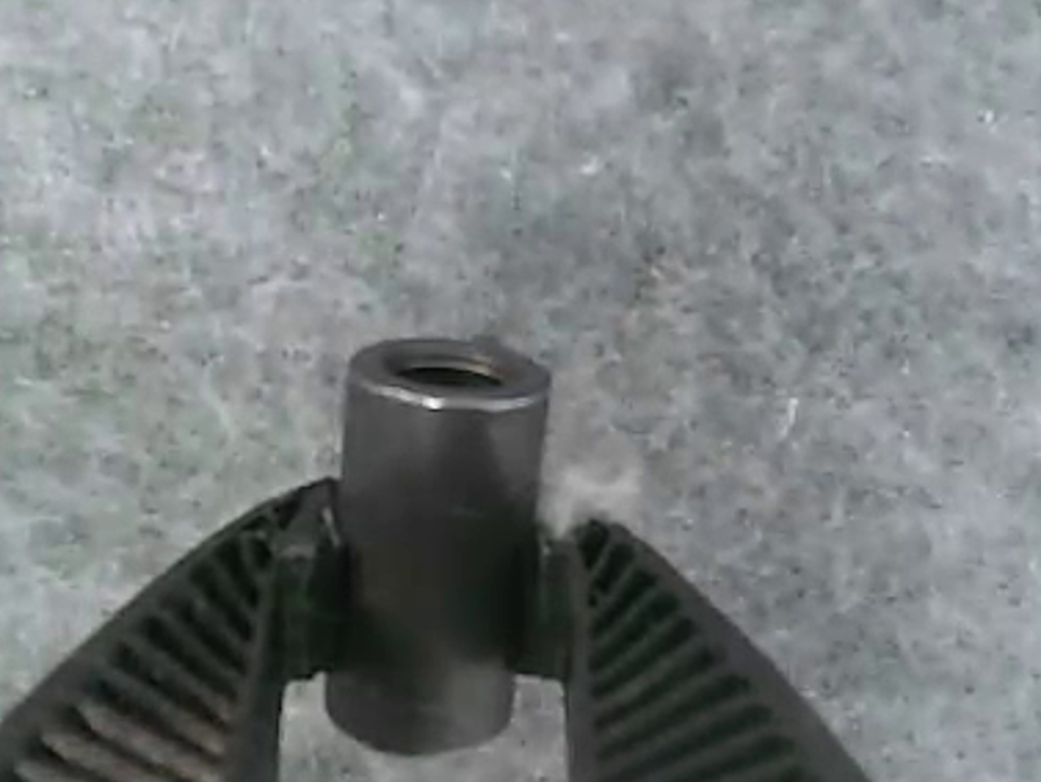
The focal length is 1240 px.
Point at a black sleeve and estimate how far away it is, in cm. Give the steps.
Location: (440, 460)
Edges: (426, 753), (449, 337)
Span in pixels = √((449 − 426)² + (753 − 337)²) = 417 px
Real span ≈ 4.1 cm
Distance = focal length × real span ÷ span in pixels = 1240 × 4.1 ÷ 417 = 12.2 cm
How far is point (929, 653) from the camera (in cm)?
15.1
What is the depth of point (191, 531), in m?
0.14
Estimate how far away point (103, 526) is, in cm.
13.9
